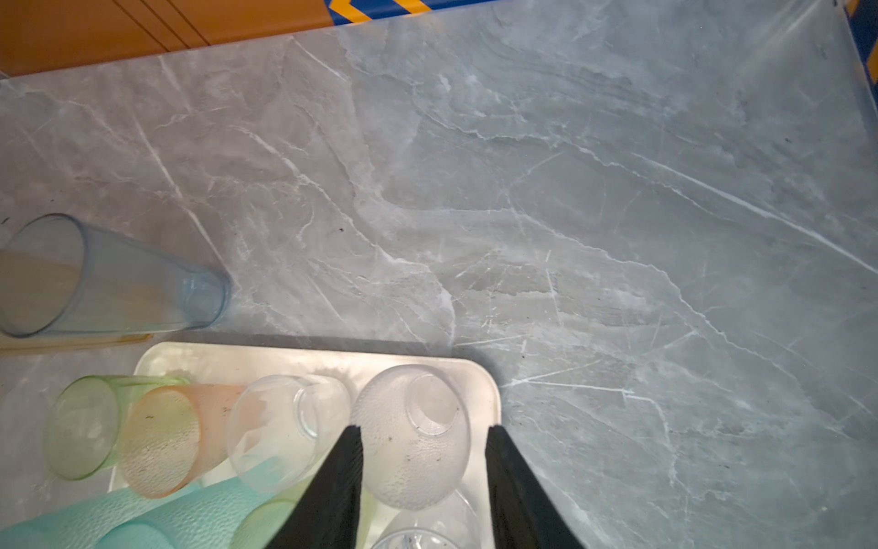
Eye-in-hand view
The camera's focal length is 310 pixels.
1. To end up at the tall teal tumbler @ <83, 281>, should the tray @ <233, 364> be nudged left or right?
left
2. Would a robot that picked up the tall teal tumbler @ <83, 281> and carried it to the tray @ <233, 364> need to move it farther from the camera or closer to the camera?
farther
